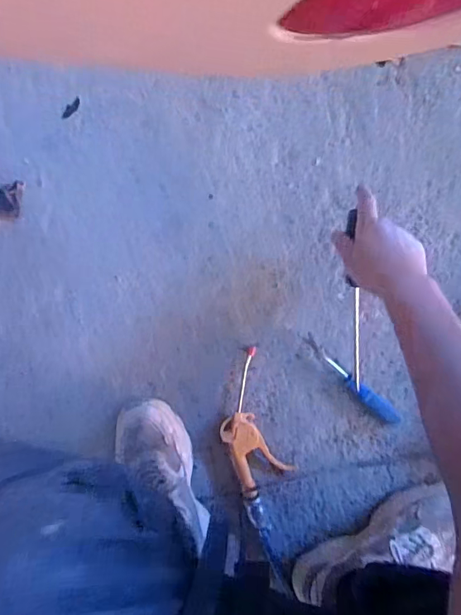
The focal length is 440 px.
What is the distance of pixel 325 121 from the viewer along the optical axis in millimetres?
620

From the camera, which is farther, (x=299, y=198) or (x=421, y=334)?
(x=299, y=198)

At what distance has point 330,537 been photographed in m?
0.686

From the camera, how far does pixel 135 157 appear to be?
0.636 m

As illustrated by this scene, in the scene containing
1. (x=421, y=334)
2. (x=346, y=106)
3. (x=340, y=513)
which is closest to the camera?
(x=421, y=334)

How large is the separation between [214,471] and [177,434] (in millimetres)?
92

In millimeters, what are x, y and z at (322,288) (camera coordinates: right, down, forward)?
(135, -28, 644)

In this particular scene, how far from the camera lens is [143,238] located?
648mm

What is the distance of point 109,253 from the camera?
0.656 m

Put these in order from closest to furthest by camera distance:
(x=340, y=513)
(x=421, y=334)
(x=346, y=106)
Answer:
(x=421, y=334), (x=346, y=106), (x=340, y=513)

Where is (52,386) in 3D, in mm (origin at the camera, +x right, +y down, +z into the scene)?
(-276, 123, 683)

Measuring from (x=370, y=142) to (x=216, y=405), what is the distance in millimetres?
443

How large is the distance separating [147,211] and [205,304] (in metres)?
0.160

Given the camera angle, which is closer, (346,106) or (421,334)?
(421,334)

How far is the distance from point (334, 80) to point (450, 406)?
0.468 meters

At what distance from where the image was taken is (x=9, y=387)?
677 mm

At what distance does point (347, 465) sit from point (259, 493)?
141 mm

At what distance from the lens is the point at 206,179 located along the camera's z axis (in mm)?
630

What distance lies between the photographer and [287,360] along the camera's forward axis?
0.656 m

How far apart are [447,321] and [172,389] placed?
1.352ft

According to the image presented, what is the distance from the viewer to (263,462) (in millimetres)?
676

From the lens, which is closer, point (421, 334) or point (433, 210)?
point (421, 334)

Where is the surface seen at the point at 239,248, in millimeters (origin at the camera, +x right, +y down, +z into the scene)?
(13, -86, 643)
